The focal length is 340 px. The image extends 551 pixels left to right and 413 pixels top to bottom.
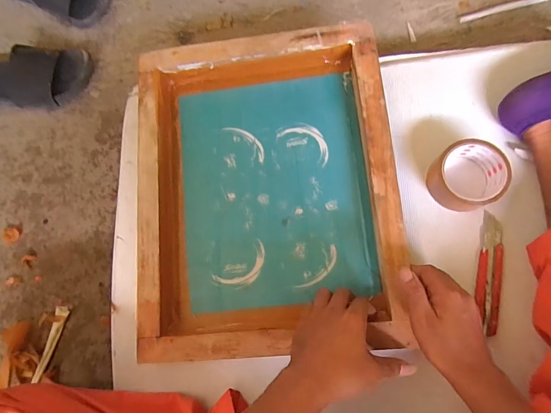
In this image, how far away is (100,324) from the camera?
0.575 meters

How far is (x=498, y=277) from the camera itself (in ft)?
1.528

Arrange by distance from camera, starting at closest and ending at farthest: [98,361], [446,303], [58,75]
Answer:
[446,303] → [98,361] → [58,75]

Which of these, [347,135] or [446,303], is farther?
[347,135]

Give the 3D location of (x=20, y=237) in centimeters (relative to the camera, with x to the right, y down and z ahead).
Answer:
(-45.2, 5.5, 61.1)

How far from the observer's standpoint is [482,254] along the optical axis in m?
0.476

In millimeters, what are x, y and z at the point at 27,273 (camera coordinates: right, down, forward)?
(-438, 118, 608)

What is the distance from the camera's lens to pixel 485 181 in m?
0.498

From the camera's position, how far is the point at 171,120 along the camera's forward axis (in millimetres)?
557

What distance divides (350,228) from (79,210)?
0.479 m

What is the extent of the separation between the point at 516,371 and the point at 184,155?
54.3 cm

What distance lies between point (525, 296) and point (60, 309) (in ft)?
2.320

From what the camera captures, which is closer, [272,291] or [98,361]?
[272,291]

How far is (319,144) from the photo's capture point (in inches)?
20.98

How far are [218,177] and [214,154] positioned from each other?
39 millimetres

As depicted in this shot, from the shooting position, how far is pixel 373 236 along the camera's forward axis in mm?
502

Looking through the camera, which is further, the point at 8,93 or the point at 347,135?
the point at 8,93

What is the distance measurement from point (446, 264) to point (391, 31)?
43.0 cm

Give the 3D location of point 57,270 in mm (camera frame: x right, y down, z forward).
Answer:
(-379, 112, 600)

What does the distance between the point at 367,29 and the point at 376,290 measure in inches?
15.07

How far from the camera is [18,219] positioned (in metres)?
0.623

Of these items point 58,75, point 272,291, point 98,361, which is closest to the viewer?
point 272,291

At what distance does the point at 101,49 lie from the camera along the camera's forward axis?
0.674 metres
